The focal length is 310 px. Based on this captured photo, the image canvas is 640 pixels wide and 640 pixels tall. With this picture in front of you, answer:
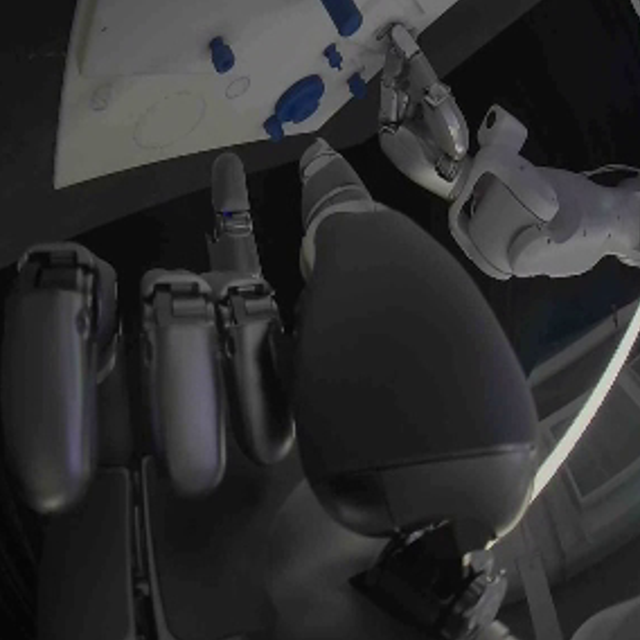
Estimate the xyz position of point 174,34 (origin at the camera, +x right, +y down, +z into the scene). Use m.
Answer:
(-0.074, -0.114, 0.112)

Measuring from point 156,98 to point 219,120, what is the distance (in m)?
0.089

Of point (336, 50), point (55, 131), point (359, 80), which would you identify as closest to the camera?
point (55, 131)

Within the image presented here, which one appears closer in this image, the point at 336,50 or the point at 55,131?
the point at 55,131

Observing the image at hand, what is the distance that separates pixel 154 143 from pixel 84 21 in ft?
0.437

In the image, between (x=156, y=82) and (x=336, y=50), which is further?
(x=336, y=50)

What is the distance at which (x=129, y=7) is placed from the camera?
0.082 meters

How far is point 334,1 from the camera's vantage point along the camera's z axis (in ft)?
0.419

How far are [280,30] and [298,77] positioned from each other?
3.99 inches

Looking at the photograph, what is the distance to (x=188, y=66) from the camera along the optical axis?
140 millimetres

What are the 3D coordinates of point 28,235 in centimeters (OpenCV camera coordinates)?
(-26.5, -4.7, 19.0)

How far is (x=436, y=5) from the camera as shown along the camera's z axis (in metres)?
0.252

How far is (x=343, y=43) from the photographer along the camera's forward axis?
0.244 m

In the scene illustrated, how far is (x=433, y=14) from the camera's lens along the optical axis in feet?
0.896

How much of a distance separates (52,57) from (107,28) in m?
0.044

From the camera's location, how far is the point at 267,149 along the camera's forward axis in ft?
1.315

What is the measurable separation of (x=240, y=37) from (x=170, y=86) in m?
0.058

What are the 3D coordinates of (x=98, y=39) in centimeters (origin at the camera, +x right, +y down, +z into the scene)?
(-9.8, -9.4, 8.4)

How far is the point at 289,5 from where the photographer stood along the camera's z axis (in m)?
0.141

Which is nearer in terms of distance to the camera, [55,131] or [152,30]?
[152,30]

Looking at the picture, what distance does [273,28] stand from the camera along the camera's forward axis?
6.09 inches

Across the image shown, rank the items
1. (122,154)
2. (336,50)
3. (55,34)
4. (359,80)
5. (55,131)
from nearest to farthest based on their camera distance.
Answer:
(55,34), (55,131), (122,154), (336,50), (359,80)

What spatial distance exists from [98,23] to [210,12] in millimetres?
60
